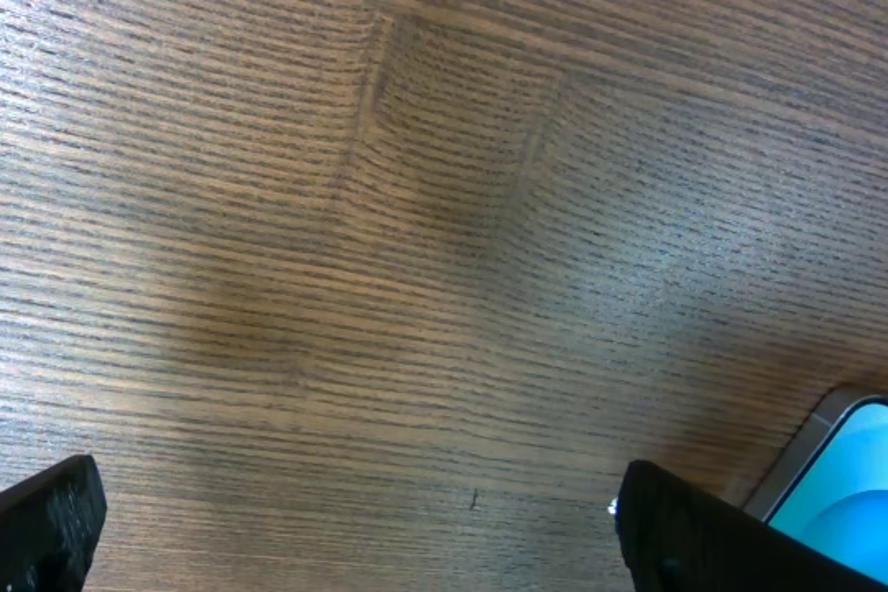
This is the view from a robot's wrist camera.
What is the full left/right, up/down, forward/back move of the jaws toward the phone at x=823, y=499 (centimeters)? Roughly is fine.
13 to the right, 5 down, 4 forward
